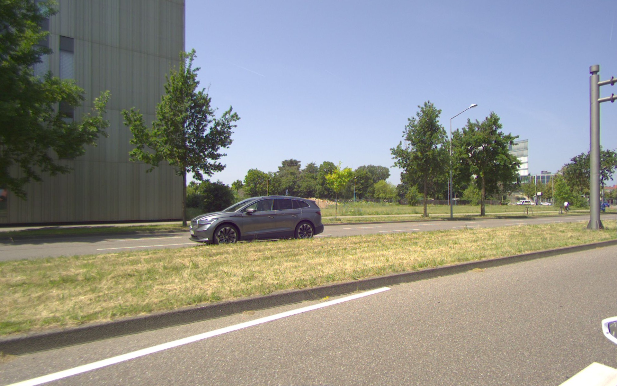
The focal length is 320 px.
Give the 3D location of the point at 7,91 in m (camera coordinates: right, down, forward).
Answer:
(-12.48, -4.10, 13.02)

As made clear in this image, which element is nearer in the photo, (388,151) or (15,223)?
(15,223)

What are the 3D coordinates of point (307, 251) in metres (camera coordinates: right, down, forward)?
(-0.09, 1.27, 7.48)

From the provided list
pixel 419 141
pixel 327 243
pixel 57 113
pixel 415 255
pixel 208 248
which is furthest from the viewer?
pixel 419 141

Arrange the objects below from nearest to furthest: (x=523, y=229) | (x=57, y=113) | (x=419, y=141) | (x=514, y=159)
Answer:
(x=523, y=229) → (x=57, y=113) → (x=419, y=141) → (x=514, y=159)

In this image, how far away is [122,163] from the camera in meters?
22.5

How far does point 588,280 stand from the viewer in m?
5.76

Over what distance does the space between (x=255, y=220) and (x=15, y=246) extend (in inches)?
297

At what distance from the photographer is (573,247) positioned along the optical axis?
370 inches

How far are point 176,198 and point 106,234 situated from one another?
1046 centimetres

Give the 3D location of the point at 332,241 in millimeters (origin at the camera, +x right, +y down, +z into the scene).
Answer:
(621, 1250, 8993)

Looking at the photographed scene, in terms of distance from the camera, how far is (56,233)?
14106 mm

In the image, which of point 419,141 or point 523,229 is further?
point 419,141

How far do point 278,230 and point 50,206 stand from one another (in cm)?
1858

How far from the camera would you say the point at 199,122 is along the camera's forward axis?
19.5m

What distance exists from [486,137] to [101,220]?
34.9 m

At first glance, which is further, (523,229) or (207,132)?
(207,132)

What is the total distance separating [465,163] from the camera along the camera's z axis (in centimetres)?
3360

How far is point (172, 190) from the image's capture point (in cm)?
2422

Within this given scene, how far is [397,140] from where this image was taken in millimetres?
28447

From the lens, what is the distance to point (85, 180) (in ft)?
70.2

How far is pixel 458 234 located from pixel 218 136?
14.0m

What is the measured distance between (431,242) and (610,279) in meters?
3.67
